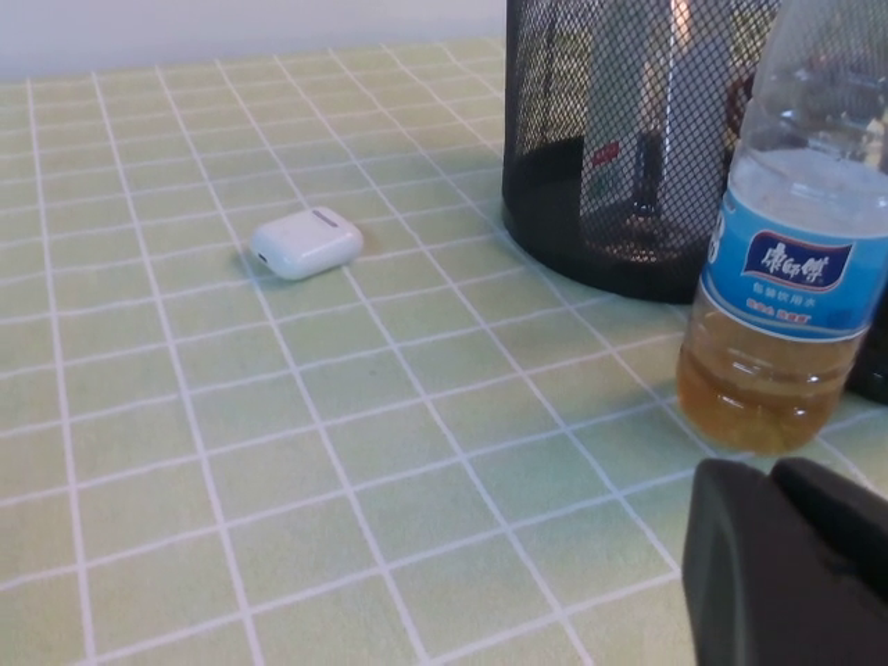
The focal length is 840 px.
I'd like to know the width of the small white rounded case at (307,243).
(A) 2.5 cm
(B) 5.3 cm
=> B
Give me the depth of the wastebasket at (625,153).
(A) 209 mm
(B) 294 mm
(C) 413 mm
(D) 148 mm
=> C
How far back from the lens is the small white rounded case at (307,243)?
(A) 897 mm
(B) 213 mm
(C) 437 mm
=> C
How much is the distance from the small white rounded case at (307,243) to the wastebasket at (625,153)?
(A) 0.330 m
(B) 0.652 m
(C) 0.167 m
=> C
